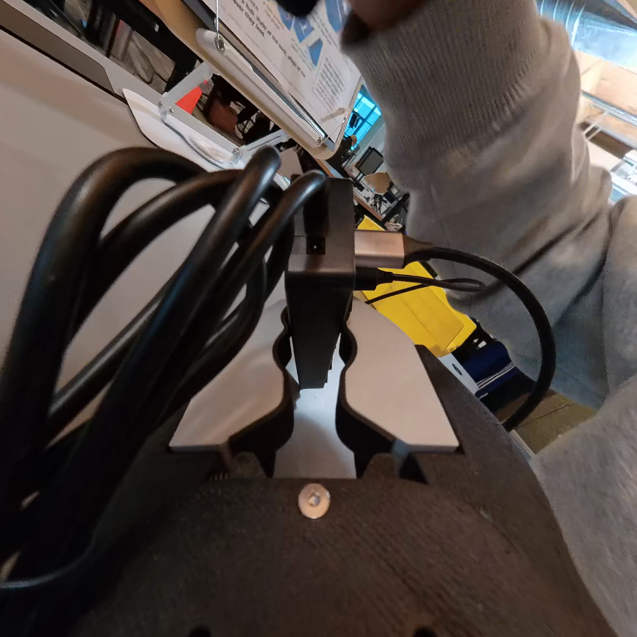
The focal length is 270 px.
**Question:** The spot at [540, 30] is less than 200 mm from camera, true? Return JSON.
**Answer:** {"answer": true}

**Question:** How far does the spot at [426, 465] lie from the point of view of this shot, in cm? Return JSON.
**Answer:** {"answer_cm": 6.0}

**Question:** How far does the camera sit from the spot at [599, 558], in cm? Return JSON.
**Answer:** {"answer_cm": 14.9}

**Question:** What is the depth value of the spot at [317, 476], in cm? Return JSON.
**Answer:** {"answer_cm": 18.2}

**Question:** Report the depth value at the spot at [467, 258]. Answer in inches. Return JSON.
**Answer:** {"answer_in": 4.4}

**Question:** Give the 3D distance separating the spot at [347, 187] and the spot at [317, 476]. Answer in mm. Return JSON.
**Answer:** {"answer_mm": 178}

